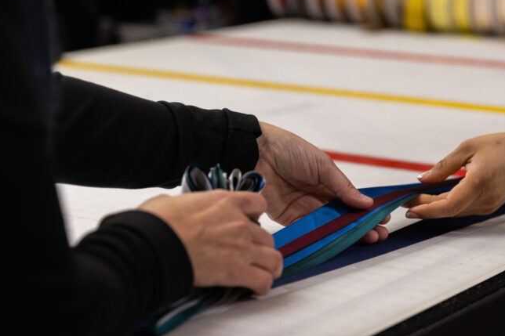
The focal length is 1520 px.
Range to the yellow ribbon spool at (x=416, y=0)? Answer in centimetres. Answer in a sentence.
The camera sees the yellow ribbon spool at (x=416, y=0) at a depth of 343.4 centimetres.

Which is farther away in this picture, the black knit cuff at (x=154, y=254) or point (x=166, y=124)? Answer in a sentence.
For the black knit cuff at (x=154, y=254) versus point (x=166, y=124), the deeper object is point (x=166, y=124).

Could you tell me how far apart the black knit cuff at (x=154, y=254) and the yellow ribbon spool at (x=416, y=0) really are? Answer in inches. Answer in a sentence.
The segment joining the black knit cuff at (x=154, y=254) and the yellow ribbon spool at (x=416, y=0) has a length of 75.1 inches.

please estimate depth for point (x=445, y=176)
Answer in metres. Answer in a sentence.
The estimated depth of point (x=445, y=176) from the camera is 1.994 metres.

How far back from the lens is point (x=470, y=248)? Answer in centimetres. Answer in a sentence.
Relative to the camera, point (x=470, y=248) sits at a depth of 191.3 centimetres.

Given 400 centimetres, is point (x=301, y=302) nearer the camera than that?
yes

